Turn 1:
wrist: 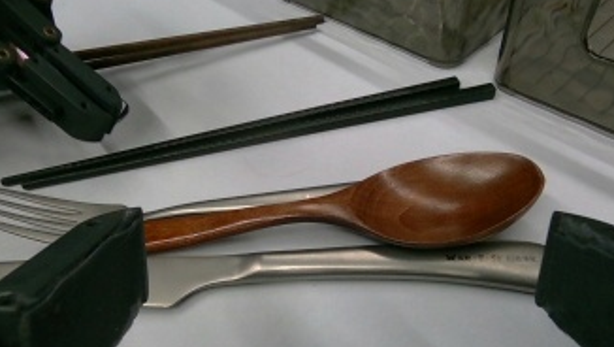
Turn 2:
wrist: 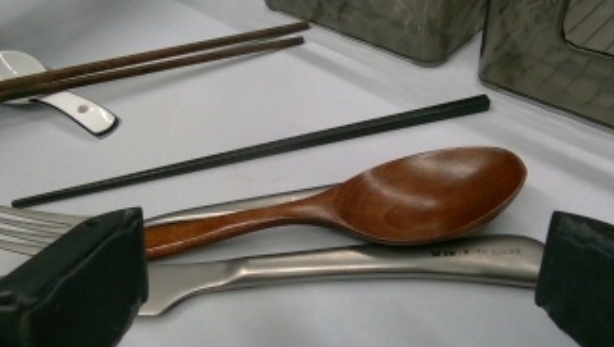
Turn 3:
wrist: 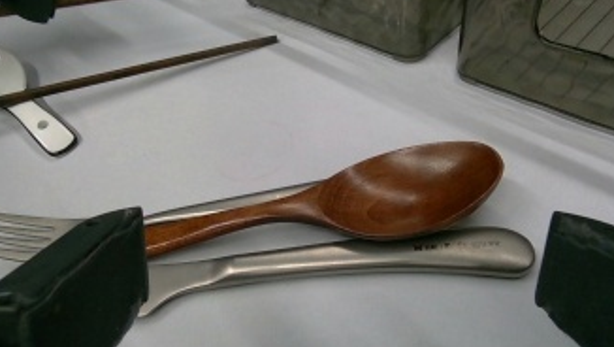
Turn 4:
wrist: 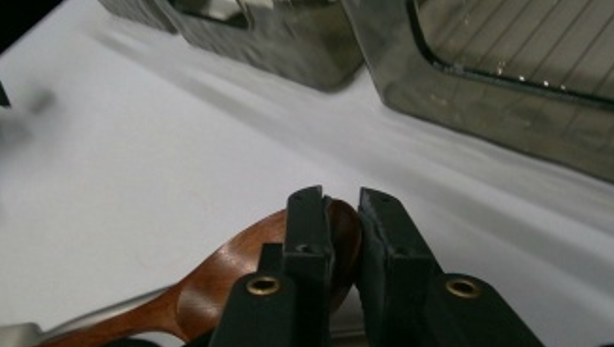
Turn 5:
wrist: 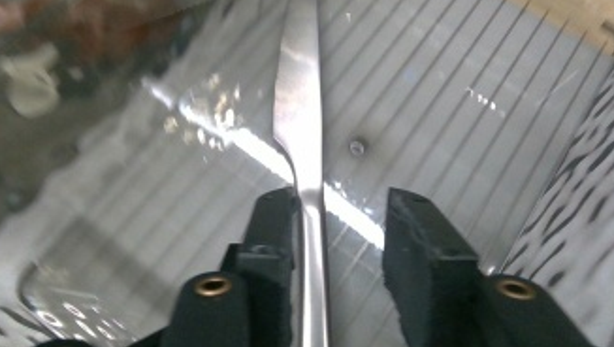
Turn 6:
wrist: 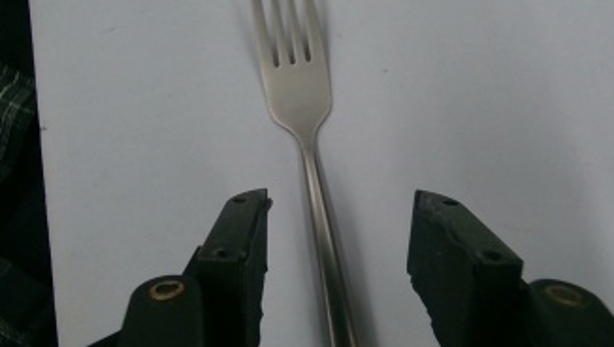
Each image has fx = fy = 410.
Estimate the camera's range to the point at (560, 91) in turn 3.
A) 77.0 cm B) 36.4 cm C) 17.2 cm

C

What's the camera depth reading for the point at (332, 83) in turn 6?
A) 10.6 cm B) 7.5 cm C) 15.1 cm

C

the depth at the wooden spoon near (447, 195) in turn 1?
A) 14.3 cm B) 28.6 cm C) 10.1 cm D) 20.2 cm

A

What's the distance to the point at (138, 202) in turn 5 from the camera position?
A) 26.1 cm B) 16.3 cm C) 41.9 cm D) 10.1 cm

B

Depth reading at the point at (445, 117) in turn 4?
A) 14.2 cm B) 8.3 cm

A

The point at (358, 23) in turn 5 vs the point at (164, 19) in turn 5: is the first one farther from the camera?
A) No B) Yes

B

